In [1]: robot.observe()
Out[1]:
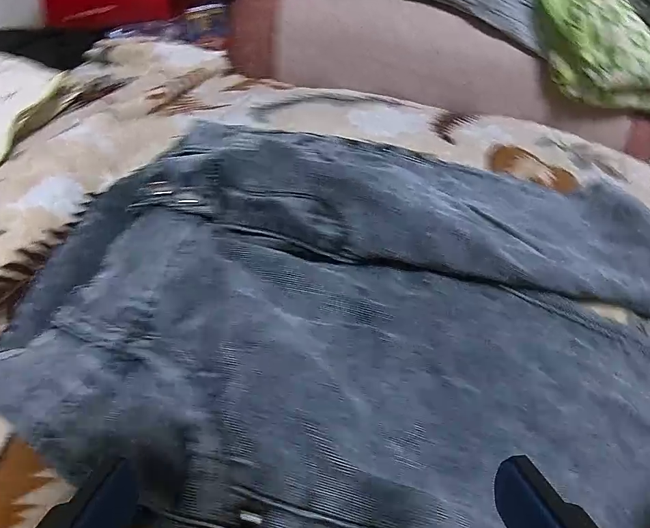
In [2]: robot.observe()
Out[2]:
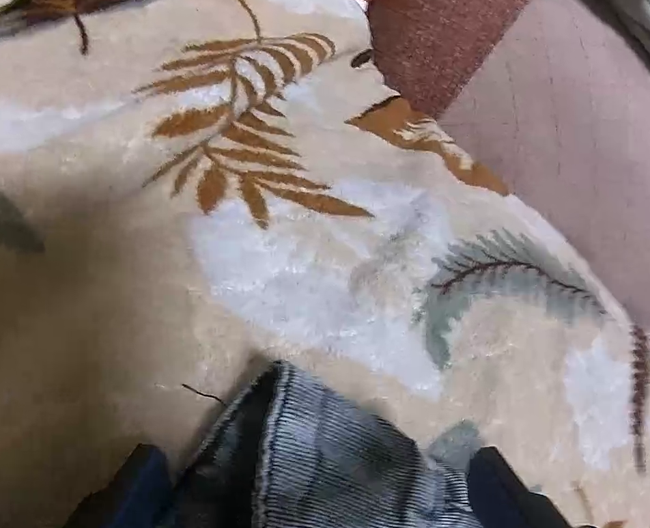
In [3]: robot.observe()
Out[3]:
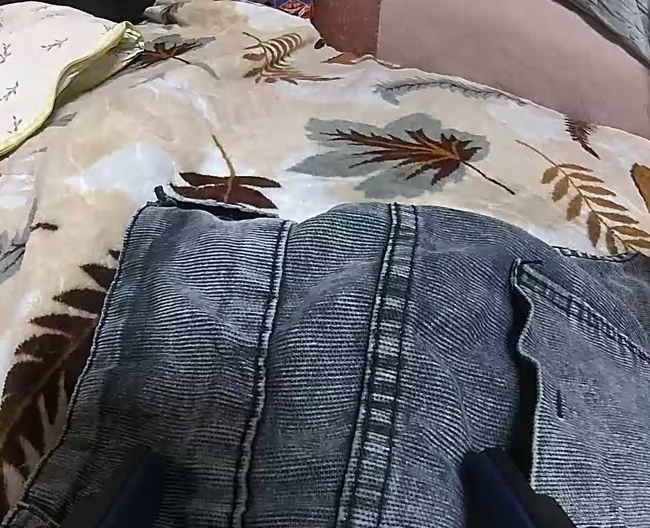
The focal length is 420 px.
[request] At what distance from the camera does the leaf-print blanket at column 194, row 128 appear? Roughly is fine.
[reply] 23 cm.
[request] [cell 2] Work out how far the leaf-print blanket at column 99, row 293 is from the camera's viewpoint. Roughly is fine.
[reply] 10 cm.
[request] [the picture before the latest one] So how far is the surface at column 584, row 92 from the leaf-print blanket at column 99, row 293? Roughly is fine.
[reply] 36 cm.
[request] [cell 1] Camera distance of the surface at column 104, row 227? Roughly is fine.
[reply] 27 cm.
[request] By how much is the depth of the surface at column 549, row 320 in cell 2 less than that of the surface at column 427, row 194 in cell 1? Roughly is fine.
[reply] 8 cm.
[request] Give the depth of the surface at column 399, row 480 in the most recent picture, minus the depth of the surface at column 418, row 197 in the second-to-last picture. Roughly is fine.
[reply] -13 cm.
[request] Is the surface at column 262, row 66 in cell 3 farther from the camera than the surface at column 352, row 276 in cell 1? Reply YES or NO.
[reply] YES.
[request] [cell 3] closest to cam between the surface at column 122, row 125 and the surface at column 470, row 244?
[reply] The surface at column 470, row 244.
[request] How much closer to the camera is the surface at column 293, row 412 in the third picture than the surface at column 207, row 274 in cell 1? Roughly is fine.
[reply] 12 cm.
